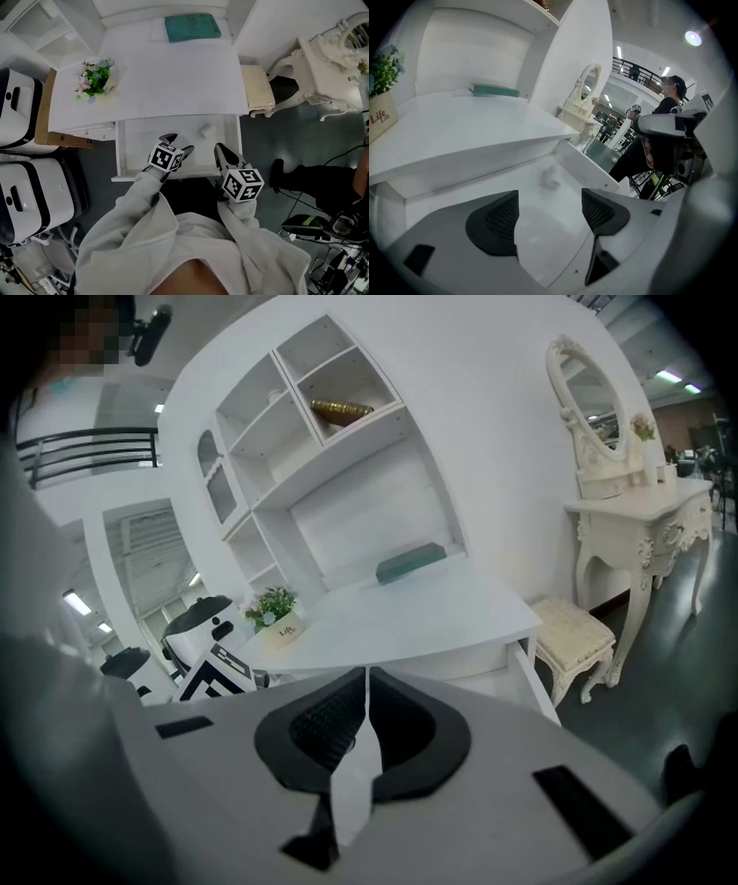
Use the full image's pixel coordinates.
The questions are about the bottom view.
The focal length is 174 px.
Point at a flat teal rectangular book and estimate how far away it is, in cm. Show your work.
Pixel: (411, 564)
Edges: (376, 576), (443, 547)
Apparent size = √((443 - 376)² + (576 - 547)²) = 73 px
Real size ≈ 24.9 cm
Depth = focal length · real size / apparent size = 174 · 24.9 / 73 = 59.4 cm
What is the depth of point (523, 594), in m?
0.704
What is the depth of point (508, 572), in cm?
69.2
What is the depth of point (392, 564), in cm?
63.5
